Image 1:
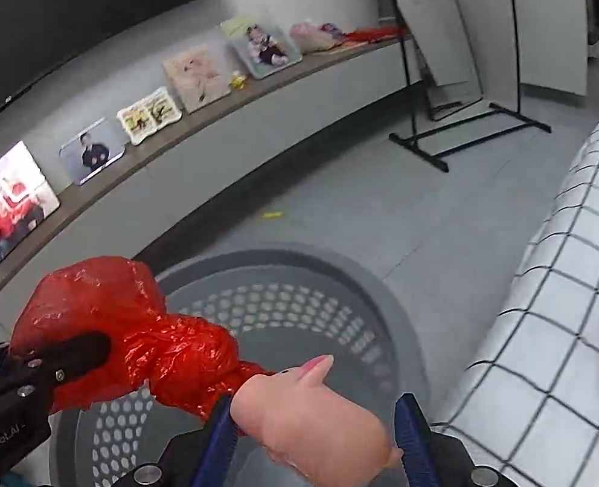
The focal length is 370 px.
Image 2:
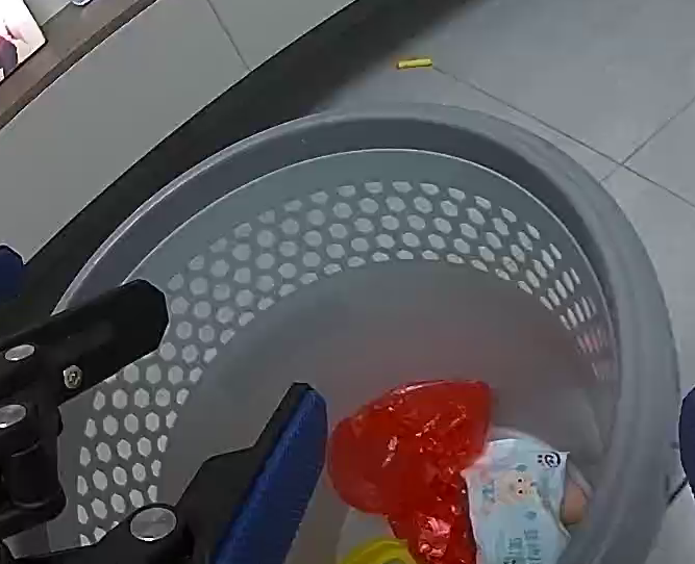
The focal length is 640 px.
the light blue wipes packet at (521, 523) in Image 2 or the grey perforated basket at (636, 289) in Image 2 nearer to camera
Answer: The grey perforated basket is closer to the camera.
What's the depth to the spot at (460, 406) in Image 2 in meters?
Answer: Approximately 0.374 m.
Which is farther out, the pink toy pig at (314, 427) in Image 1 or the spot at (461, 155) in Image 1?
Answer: The spot at (461, 155) in Image 1 is further.
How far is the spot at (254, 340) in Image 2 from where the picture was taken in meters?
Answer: Maybe 0.361 m.
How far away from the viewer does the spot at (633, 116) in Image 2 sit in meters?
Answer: Maybe 0.832 m.
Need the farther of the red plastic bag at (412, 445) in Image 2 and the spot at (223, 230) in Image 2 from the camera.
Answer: The red plastic bag at (412, 445) in Image 2, it's more distant.
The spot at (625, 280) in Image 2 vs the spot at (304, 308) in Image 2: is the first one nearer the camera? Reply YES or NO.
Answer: YES
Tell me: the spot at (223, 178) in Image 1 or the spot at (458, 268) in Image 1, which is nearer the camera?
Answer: Should be the spot at (458, 268) in Image 1.
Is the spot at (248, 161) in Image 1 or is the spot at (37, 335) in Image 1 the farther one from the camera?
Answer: The spot at (248, 161) in Image 1 lies farther out.
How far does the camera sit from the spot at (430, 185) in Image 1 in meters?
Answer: That's 1.104 m.
